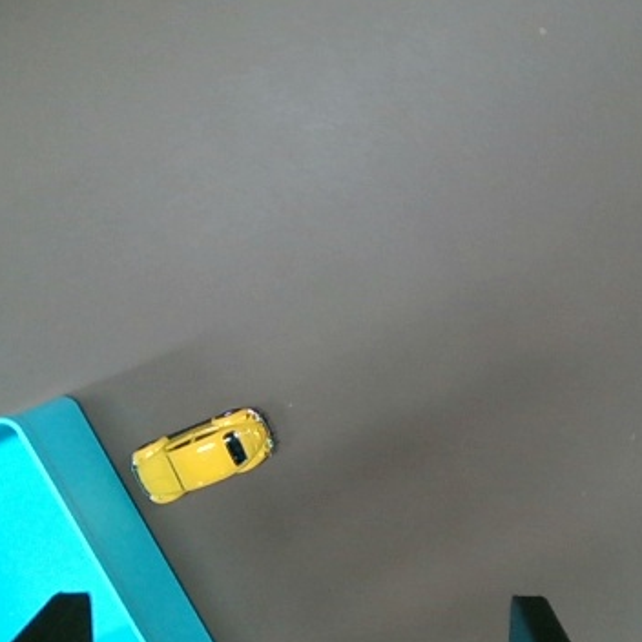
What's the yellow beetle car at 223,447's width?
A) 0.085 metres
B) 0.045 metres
B) 0.045 metres
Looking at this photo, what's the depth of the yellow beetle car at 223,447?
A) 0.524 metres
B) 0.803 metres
A) 0.524 metres
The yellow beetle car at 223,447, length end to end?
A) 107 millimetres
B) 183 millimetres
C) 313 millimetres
A) 107 millimetres
